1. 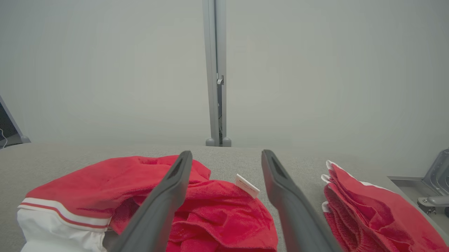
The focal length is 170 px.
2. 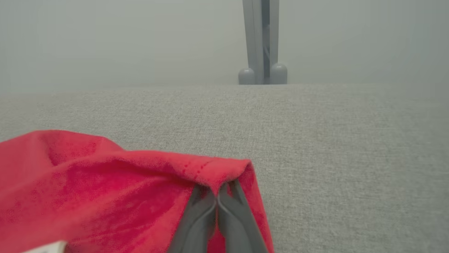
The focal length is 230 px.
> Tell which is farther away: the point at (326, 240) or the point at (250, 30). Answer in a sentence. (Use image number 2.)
Of the point at (326, 240) and the point at (250, 30), the more remote from the camera is the point at (250, 30).
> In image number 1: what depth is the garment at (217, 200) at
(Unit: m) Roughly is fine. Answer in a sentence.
The estimated depth of the garment at (217, 200) from the camera is 0.18 m.
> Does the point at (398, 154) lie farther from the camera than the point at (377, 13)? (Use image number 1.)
yes
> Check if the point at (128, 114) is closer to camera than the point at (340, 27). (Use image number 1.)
no
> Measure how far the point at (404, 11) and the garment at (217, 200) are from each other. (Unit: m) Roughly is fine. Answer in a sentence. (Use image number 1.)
The 3D distance between the point at (404, 11) and the garment at (217, 200) comes to 0.78 m.
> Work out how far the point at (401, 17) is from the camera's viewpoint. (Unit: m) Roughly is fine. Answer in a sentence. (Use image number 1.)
The point at (401, 17) has a depth from the camera of 0.49 m.
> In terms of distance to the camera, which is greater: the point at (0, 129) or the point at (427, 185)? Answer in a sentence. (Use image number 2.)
Measured from the camera, the farther of the point at (0, 129) and the point at (427, 185) is the point at (0, 129).
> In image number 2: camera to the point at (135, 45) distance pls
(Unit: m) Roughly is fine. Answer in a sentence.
The depth of the point at (135, 45) is 0.57 m.
